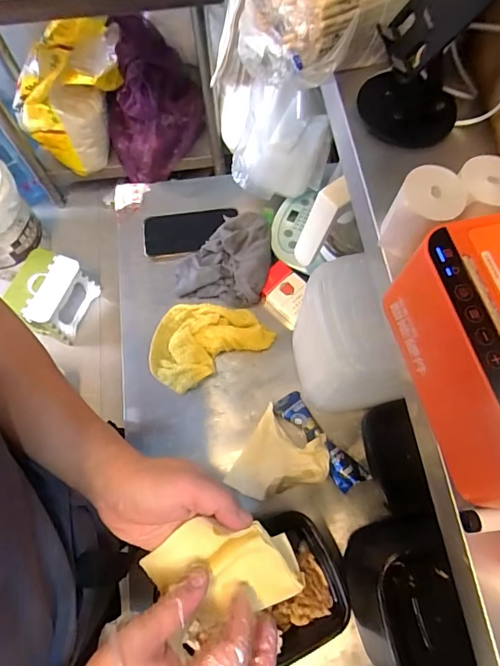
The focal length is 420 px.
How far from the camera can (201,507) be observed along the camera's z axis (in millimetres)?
345

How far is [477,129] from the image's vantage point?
406 mm

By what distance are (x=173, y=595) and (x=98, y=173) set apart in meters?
1.66

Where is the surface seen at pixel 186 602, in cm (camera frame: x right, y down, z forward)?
(-5.1, 21.7, 33.9)

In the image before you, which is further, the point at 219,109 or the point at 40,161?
the point at 40,161

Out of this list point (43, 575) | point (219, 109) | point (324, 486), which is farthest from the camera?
point (219, 109)

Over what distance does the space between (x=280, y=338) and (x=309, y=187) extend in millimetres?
242

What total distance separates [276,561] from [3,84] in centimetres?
195.3

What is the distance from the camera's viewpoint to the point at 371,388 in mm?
482

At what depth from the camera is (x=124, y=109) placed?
1.50 meters

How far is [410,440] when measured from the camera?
556mm

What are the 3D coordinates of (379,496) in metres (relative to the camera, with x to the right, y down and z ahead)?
(0.172, 0.217, 0.558)

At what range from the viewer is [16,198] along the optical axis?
1390 millimetres

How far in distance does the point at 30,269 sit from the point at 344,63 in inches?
53.17

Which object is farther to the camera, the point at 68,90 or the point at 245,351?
the point at 68,90

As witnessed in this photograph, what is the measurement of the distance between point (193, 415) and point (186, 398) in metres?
0.03

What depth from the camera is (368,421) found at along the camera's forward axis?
0.59 m

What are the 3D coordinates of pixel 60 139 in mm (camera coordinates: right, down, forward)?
(-689, -704, 1528)

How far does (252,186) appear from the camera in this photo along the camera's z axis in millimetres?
674

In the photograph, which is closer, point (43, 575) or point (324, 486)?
point (43, 575)

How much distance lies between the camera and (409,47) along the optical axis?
0.34m

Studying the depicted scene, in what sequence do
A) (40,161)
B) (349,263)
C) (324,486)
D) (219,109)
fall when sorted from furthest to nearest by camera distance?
(40,161) → (219,109) → (324,486) → (349,263)

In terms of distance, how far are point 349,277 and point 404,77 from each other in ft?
0.62
